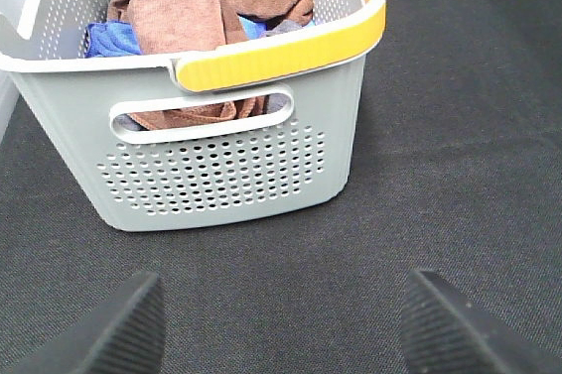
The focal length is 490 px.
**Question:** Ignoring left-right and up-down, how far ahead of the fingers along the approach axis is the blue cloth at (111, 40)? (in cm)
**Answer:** around 40.8 centimeters

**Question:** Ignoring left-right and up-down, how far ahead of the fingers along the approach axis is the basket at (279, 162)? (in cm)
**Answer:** around 25.6 centimeters

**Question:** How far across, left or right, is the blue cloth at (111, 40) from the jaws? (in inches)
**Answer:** left: 6.4 inches

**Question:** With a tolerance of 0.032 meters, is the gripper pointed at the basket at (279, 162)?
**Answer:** nope

